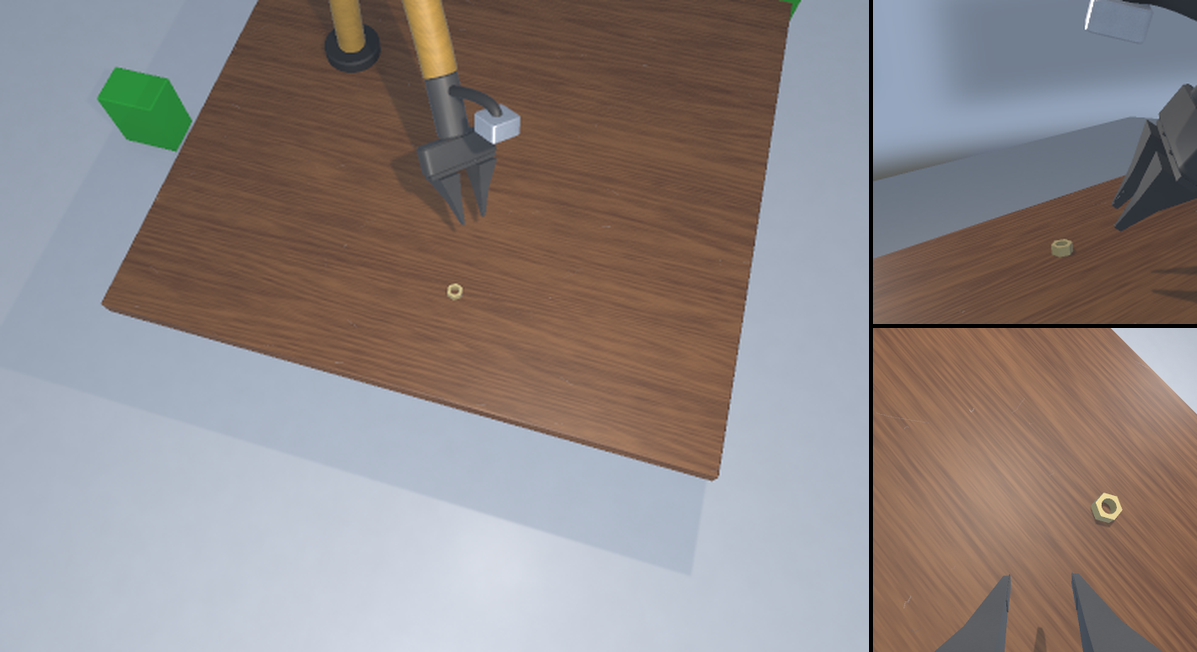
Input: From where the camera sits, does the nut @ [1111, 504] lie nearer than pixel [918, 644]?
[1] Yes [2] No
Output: 2
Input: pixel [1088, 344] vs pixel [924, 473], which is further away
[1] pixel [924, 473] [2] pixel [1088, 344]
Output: 2
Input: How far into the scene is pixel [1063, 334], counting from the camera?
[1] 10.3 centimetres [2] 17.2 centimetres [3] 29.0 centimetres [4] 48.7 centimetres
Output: 3
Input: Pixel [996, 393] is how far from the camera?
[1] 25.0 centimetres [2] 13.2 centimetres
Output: 1
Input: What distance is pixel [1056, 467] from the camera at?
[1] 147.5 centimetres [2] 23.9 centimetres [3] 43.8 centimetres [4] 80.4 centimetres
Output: 2
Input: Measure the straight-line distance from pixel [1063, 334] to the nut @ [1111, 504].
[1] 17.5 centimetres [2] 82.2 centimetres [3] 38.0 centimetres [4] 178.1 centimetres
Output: 1
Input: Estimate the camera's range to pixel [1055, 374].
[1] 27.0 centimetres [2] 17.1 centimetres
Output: 1
